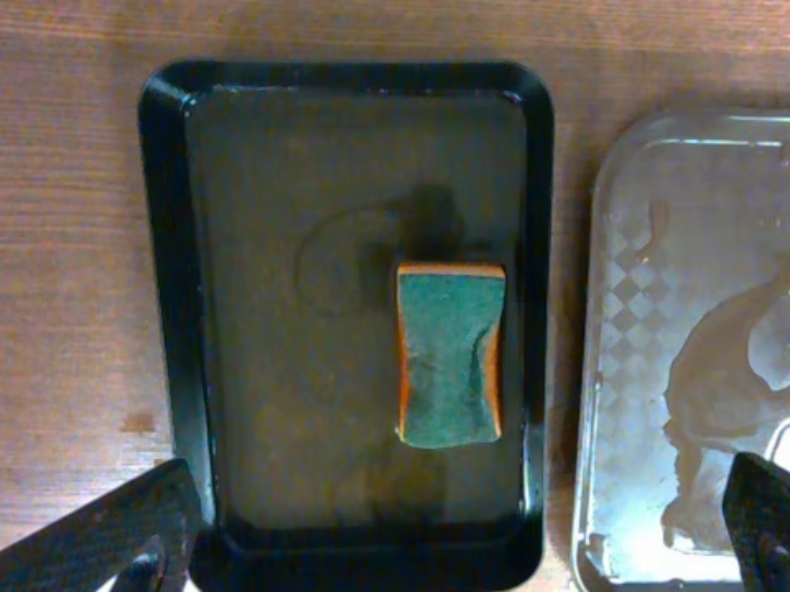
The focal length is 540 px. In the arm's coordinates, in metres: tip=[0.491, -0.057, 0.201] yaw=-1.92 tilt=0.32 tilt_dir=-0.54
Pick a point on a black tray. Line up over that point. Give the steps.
Black tray: pixel (252, 247)
Where the gripper would land: (442, 314)
Error right in the image ≈ -0.102 m
Error up in the image ≈ 0.032 m
Image right, in the arm's axes = (cos(yaw), sin(yaw)) = (cos(-1.92), sin(-1.92)) = (-0.342, -0.940)
Image up, in the arm's axes = (-sin(yaw), cos(yaw)) = (0.940, -0.342)
Move = error right · image right + error up · image up = -0.102 · (-0.342, -0.940) + 0.032 · (0.940, -0.342) = (0.065, 0.085) m
New position = tip + move = (0.491, -0.057) + (0.065, 0.085) = (0.556, 0.028) m
Distance to move = √(0.065² + 0.085²) = 0.107 m
Lined up before moving (within 0.02 m)? 0.107 ≥ 0.02, so no
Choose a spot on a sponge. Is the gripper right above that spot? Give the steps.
Sponge: pixel (450, 352)
Where the gripper would land: (442, 314)
Error right in the image ≈ 0.003 m
Error up in the image ≈ -0.021 m
Image right, in the arm's axes = (cos(yaw), sin(yaw)) = (cos(-1.92), sin(-1.92)) = (-0.342, -0.940)
Image up, in the arm's axes = (-sin(yaw), cos(yaw)) = (0.940, -0.342)
Move = error right · image right + error up · image up = 0.003 · (-0.342, -0.940) + (-0.021) · (0.940, -0.342) = (-0.021, 0.004) m
New position = tip + move = (0.491, -0.057) + (-0.021, 0.004) = (0.470, -0.053) m
Distance to move = √((-0.021)² + 0.004²) = 0.021 m
Lined up (within 0.02 m)? 0.021 ≥ 0.02, so no
